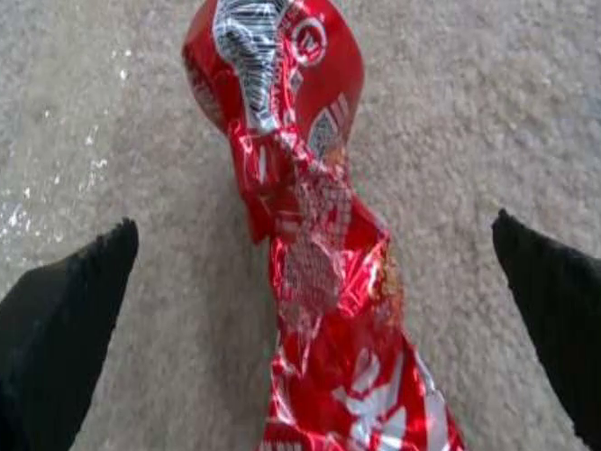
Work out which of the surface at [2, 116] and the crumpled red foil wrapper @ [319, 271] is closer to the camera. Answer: the crumpled red foil wrapper @ [319, 271]
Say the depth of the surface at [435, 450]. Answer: 11.0cm
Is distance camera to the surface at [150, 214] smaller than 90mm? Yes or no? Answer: no
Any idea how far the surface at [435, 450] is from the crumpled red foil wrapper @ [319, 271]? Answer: 4.4cm
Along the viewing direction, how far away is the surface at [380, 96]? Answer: 17.0cm
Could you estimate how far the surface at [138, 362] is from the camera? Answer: 14.7cm
